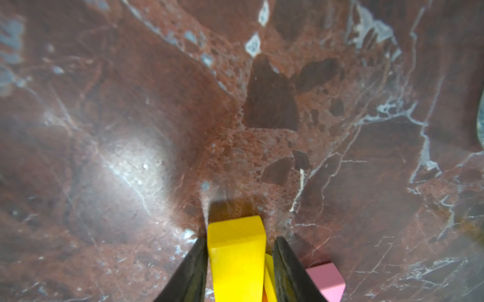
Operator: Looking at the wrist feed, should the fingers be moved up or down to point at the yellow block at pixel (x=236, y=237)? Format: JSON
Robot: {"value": "up"}
